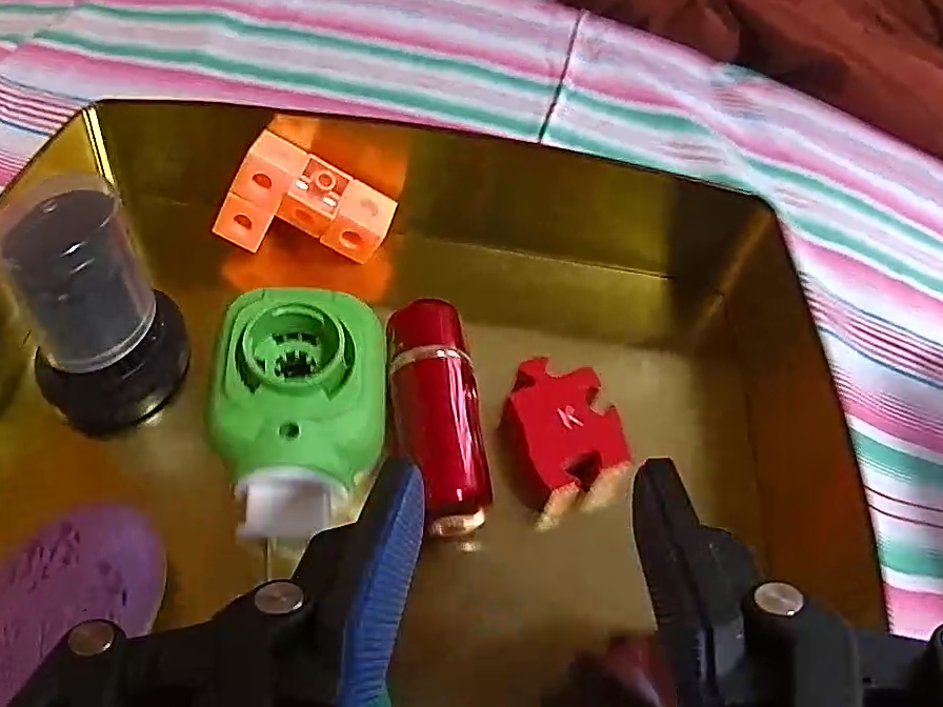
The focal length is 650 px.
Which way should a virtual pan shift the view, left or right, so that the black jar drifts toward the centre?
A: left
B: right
A
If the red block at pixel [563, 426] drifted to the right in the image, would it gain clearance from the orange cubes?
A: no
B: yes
B
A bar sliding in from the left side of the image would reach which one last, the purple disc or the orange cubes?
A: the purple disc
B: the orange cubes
B
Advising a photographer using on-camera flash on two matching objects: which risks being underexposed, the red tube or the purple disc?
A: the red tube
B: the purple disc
A
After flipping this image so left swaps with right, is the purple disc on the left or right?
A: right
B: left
A
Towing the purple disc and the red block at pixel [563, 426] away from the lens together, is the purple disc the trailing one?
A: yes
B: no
A
